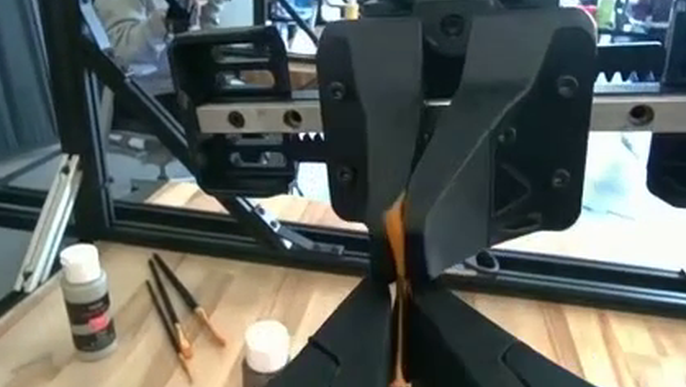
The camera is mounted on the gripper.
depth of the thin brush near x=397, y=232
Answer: 8.6 cm
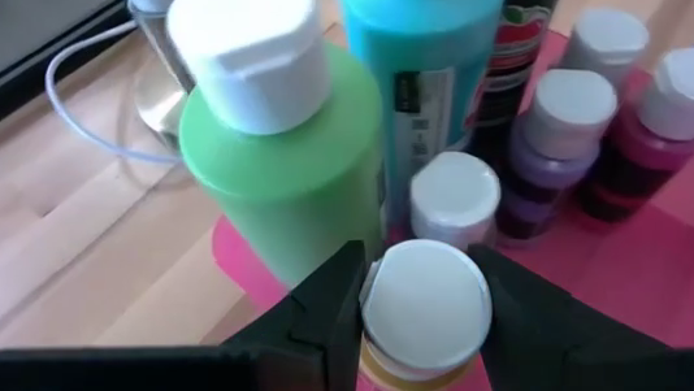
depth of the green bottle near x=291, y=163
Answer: 8.9 cm
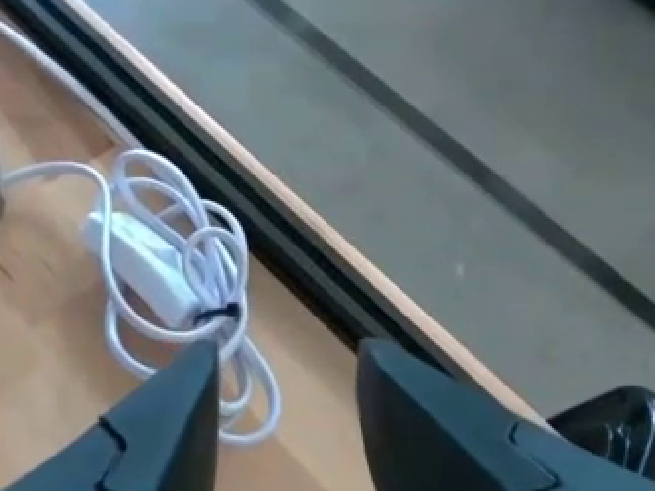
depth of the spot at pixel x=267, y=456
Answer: 24.3 cm
